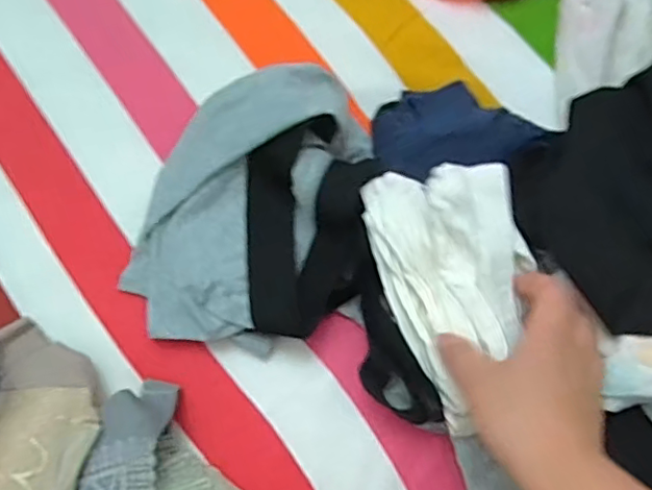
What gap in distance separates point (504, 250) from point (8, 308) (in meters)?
0.35

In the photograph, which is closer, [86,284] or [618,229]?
[618,229]

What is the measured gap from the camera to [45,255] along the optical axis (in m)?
0.46

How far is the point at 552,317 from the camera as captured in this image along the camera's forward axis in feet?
1.17

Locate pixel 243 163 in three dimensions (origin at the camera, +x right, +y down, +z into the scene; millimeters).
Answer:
(-57, -56, 426)

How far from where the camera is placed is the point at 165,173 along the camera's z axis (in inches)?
17.78

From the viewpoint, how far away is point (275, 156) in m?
0.42

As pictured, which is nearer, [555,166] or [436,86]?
[555,166]

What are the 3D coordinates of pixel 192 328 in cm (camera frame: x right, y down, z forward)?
(-9.1, 5.7, 42.6)

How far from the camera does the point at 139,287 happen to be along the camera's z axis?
44.1cm

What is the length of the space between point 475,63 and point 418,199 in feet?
0.56

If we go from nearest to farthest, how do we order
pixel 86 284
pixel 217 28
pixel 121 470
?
pixel 121 470
pixel 86 284
pixel 217 28

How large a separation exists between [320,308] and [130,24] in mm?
293

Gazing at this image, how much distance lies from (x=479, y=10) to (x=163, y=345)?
1.218ft

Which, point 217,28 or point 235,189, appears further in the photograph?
point 217,28

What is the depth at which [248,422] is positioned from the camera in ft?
1.41

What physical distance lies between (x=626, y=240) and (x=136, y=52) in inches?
15.59

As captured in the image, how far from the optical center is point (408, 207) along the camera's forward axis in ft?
1.36

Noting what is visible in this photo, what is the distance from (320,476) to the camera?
1.387 feet

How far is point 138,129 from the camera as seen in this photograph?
1.615ft

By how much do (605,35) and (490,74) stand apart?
0.09m

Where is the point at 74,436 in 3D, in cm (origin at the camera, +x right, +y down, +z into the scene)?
(-14.9, 11.4, 37.0)

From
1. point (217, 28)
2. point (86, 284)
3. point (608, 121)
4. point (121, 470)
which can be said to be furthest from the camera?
point (217, 28)
